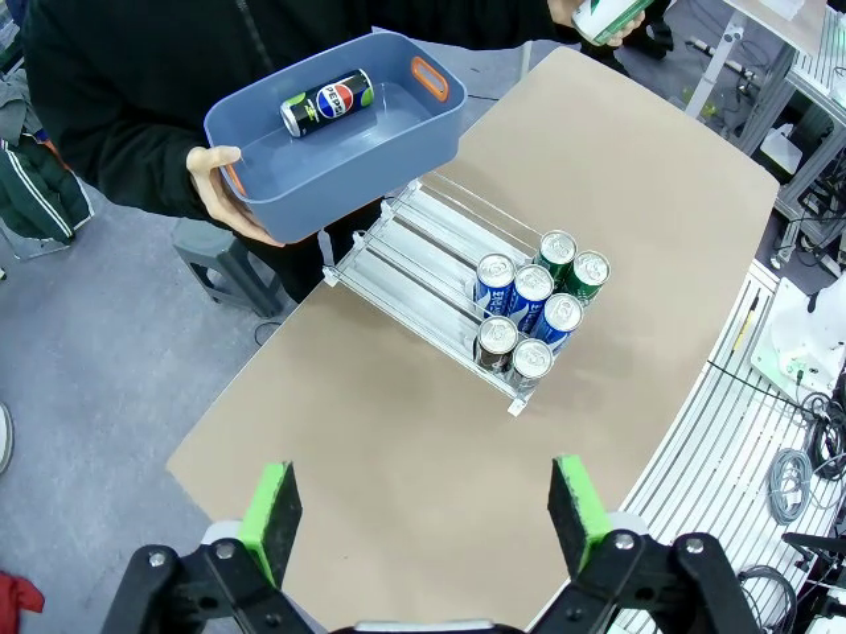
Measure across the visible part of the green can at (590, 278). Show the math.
Actual span ≈ 4.8 cm
Edges: (573, 266), (602, 287)
Span in the image = √((602 - 573)² + (287 - 266)²) = 36 px
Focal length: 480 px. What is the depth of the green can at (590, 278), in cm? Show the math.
Depth = focal length · actual span / span in the image = 480 · 4.8 / 36 = 64.0 cm
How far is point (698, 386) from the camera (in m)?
0.81
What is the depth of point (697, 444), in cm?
77.8
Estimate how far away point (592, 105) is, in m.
0.88
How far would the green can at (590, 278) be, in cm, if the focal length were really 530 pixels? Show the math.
Depth = focal length · actual span / span in the image = 530 · 4.8 / 36 = 70.7 cm
